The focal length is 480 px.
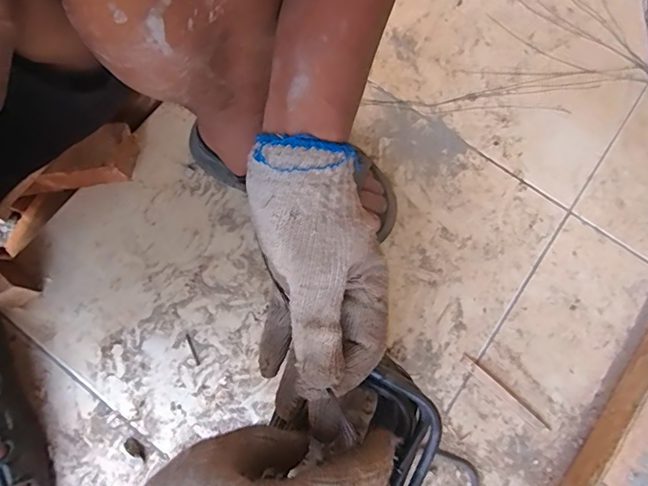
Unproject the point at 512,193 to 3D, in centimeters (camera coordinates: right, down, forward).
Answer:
(23.6, -6.2, 60.2)

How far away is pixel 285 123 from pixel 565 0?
596 millimetres

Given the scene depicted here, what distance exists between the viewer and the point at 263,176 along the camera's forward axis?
26.5 centimetres

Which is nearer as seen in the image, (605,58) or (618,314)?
(618,314)

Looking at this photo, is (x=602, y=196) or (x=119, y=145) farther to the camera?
(x=602, y=196)

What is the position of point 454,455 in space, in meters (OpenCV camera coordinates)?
(0.137, 0.224, 0.519)

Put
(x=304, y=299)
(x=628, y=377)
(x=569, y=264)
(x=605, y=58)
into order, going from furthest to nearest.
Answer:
1. (x=605, y=58)
2. (x=569, y=264)
3. (x=628, y=377)
4. (x=304, y=299)

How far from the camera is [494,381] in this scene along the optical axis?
1.763 ft

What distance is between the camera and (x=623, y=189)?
59.9cm

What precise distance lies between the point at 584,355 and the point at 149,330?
49.1 cm

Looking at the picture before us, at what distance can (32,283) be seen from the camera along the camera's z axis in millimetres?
544

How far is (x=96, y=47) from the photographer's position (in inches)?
9.24

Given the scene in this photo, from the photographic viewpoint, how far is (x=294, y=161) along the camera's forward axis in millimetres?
252

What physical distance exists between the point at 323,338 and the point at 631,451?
15.22 inches

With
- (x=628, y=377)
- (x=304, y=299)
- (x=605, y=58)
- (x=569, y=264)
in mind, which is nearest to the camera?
(x=304, y=299)

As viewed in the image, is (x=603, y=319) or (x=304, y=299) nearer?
(x=304, y=299)

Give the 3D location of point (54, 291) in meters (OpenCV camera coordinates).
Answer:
(-0.310, 0.055, 0.551)

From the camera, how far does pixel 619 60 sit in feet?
2.106

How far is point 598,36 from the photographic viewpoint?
0.649 metres

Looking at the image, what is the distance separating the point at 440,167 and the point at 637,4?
38.9cm

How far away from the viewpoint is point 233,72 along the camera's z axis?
12.28 inches

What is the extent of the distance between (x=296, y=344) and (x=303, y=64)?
14.8 cm

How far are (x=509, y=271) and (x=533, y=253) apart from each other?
39 millimetres
